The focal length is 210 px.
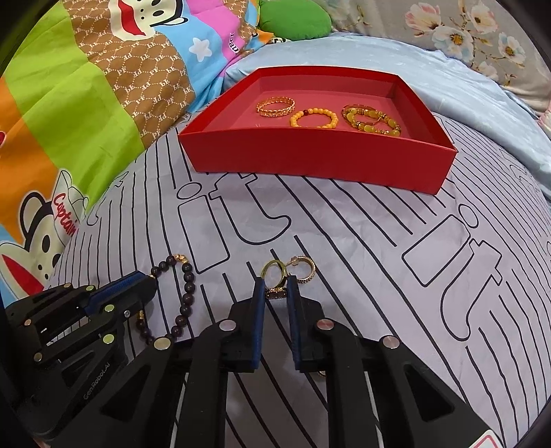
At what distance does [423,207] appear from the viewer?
146 millimetres

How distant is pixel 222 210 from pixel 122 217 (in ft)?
0.420

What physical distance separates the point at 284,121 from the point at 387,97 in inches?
7.85

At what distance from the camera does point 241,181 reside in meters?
0.191

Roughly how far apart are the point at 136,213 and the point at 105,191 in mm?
120

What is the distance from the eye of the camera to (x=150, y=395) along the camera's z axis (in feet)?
0.128

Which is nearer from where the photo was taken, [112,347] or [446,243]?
[112,347]

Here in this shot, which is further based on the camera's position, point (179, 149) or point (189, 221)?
point (179, 149)

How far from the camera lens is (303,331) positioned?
75mm

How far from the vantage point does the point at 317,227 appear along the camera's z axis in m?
0.151

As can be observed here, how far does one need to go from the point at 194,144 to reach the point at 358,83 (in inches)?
11.20

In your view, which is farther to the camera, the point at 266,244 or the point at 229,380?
the point at 266,244

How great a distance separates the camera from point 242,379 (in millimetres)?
102

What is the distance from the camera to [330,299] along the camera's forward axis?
0.122 meters

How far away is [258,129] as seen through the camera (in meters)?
0.149

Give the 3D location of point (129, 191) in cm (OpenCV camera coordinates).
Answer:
(-18.4, -5.1, 21.8)

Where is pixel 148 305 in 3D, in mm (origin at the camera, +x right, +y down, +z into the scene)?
(-98, 56, 135)

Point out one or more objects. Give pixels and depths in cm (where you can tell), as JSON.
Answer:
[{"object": "dark wooden bead bracelet", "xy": [182, 299]}, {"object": "gold bangle", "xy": [276, 104]}, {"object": "red tray", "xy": [310, 161], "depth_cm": 16.6}, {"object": "gold hoop", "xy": [305, 271]}, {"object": "orange bead bracelet", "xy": [314, 118]}]
